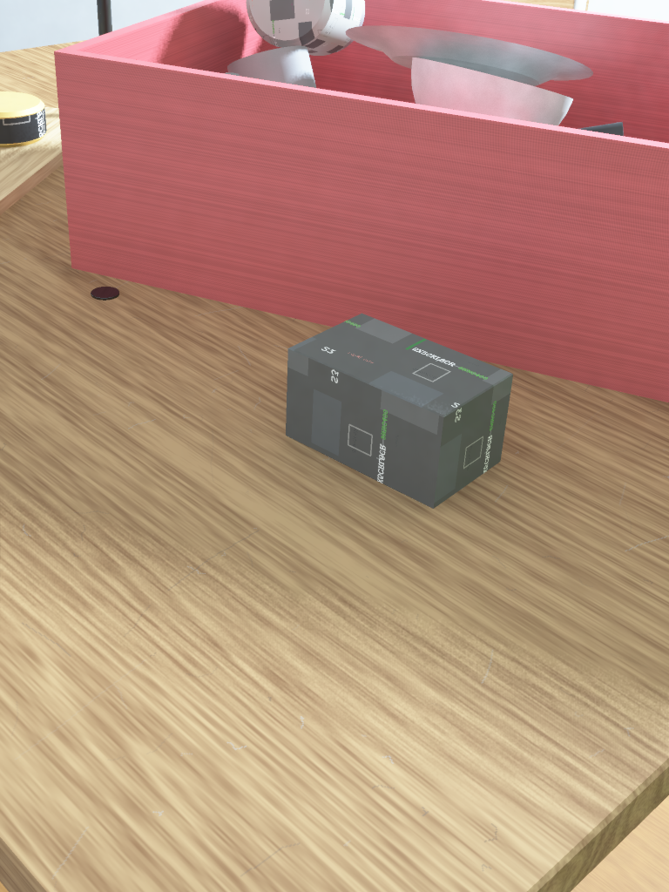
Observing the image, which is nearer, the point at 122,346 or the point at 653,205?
the point at 653,205

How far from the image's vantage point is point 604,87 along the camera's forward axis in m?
1.065

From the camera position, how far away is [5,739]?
488 mm

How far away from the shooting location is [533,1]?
2683mm

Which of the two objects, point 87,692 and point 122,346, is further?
point 122,346

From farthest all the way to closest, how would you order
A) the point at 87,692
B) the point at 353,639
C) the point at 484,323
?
the point at 484,323, the point at 353,639, the point at 87,692

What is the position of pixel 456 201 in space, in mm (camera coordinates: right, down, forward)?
(82, -164, 761)

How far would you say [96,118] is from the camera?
83.9 centimetres

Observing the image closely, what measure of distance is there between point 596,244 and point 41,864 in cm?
50.7

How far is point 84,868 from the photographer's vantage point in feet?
1.427

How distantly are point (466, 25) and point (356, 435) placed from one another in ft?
1.931

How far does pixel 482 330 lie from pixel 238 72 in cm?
35.9

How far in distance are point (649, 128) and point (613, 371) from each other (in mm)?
397

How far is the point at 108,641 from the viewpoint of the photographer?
54.4 cm

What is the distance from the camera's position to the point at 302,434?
69.9 cm

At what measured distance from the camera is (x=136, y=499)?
0.645 meters

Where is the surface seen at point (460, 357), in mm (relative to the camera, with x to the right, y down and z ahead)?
(75, -53, 677)

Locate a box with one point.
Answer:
(397, 407)
